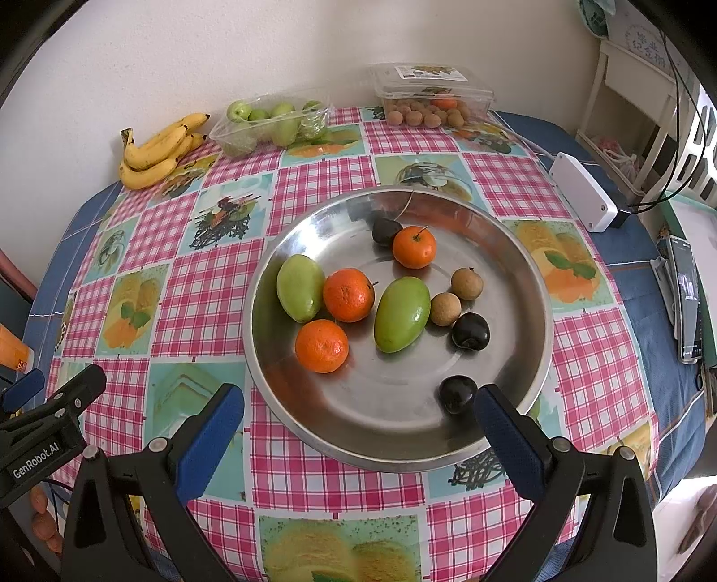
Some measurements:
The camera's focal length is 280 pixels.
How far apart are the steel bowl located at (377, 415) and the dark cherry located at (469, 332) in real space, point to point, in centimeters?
8.7 centimeters.

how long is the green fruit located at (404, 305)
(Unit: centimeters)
5.5 centimeters.

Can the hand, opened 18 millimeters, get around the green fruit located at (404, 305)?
No.

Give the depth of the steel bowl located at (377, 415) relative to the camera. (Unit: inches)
7.1 inches.

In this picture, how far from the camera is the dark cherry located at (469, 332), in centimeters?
18.2 centimeters.

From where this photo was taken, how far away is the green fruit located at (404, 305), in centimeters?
18.2 centimeters.

